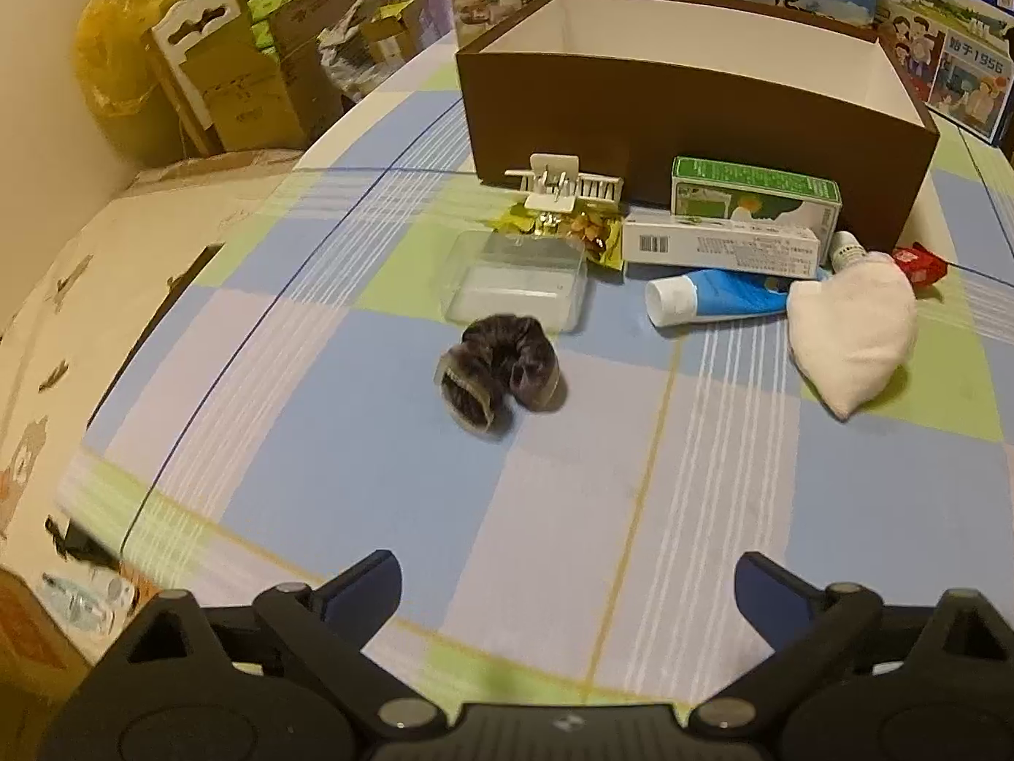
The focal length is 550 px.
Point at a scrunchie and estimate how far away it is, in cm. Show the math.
Location: (501, 378)
Opposite edges: (442, 393), (554, 350)
Apparent size = √((554 − 442)² + (393 − 350)²) = 120 px
Actual size ≈ 6.4 cm
Distance = focal length × actual size / apparent size = 550 × 6.4 / 120 = 29.3 cm
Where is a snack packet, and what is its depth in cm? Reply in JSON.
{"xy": [577, 228], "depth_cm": 33.8}
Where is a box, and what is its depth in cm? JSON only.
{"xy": [701, 108], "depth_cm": 29.7}
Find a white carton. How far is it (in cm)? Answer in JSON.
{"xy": [720, 245], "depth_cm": 31.0}
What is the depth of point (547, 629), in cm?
23.3
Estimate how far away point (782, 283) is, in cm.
32.1
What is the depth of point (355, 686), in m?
0.06
